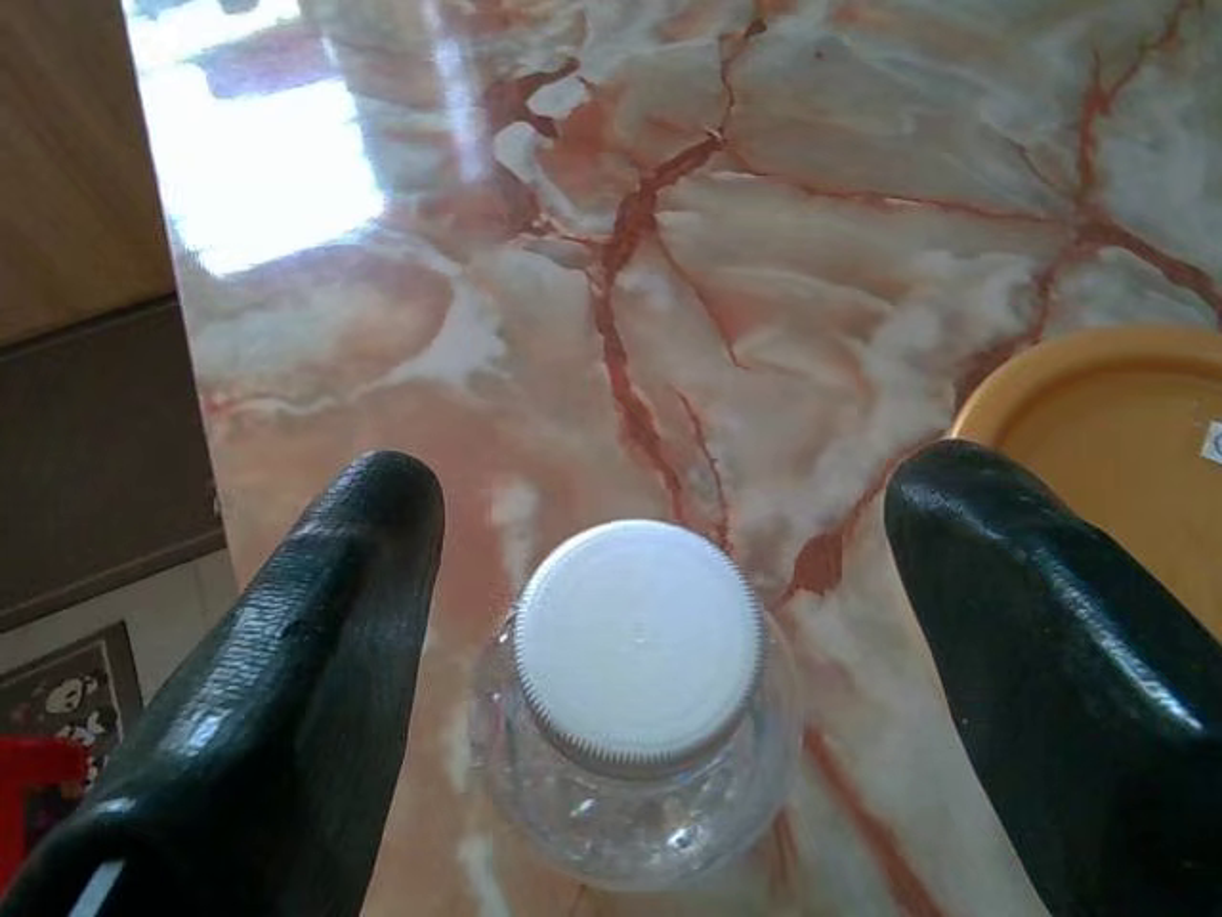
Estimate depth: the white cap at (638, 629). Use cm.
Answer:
8.5 centimeters
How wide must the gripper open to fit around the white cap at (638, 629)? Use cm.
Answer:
2.7 centimeters
